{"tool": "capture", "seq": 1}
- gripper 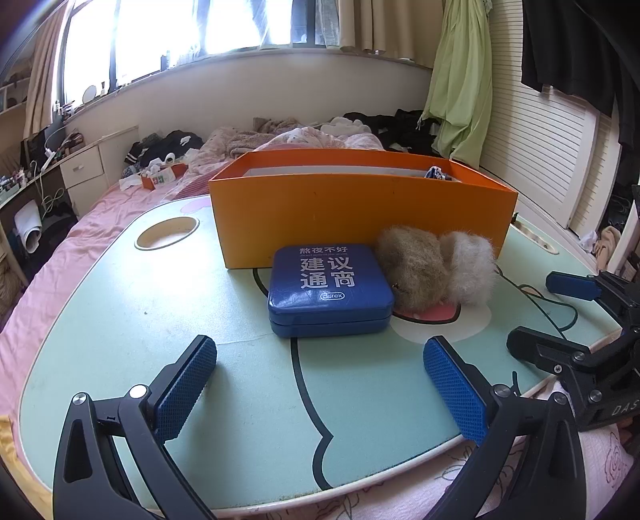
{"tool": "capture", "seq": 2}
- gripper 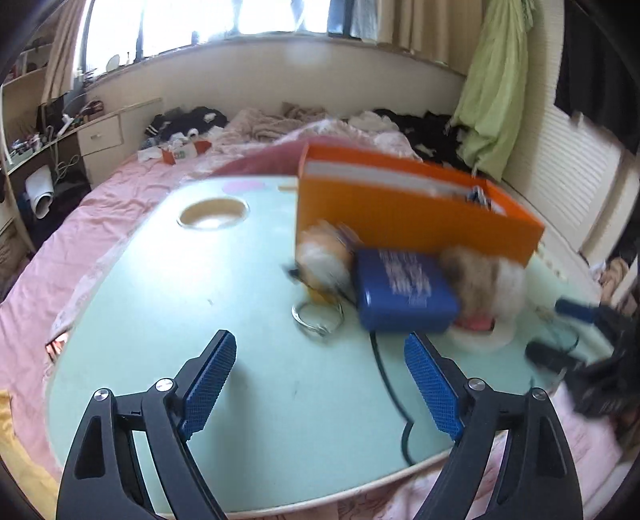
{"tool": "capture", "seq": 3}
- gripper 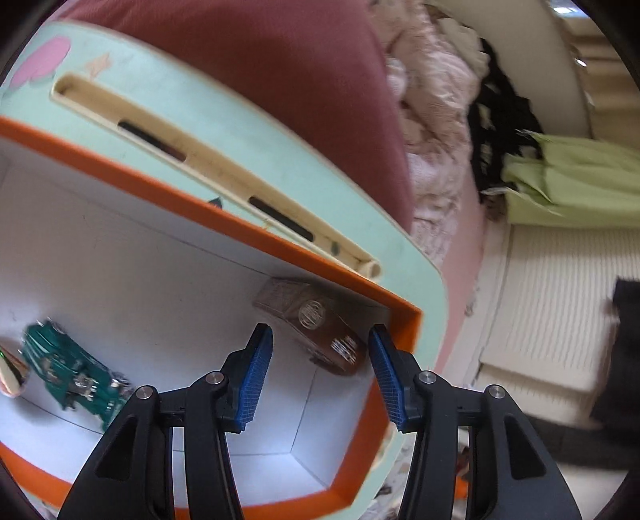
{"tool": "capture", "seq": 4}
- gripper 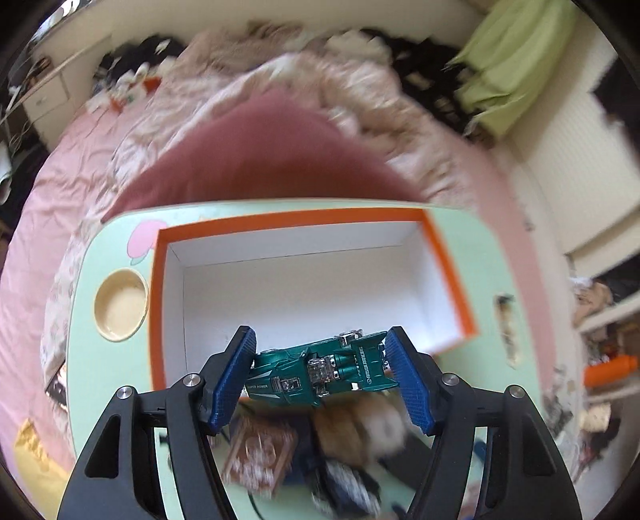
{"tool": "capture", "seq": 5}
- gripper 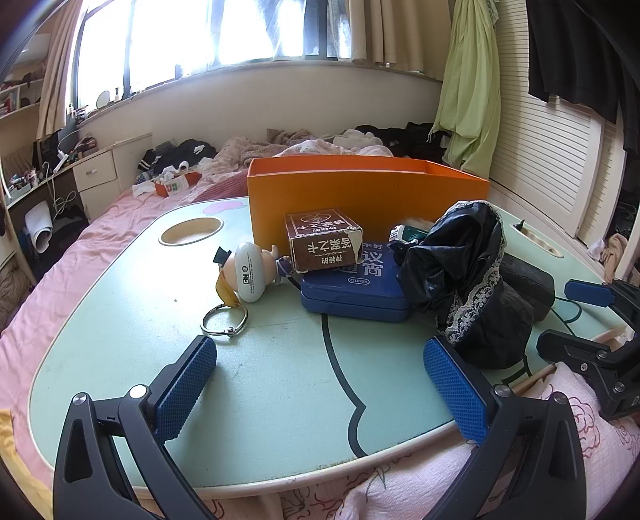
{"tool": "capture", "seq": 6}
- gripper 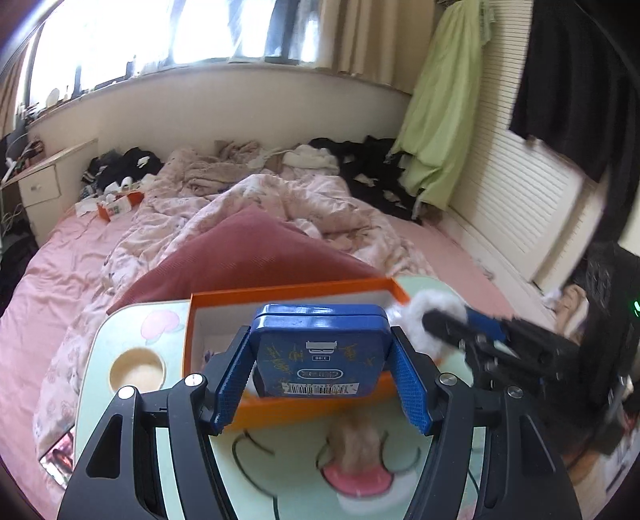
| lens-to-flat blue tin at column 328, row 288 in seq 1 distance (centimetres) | 13.9 |
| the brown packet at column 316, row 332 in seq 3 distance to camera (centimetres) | 12.3 |
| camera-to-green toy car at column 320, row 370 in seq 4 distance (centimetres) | 11.2 |
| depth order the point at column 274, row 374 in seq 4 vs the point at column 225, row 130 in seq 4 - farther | point at column 225, row 130 in seq 4 |
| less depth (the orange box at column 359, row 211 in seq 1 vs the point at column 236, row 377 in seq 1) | point at column 236, row 377 in seq 1 |
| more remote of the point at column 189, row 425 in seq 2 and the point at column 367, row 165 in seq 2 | point at column 367, row 165 in seq 2 |
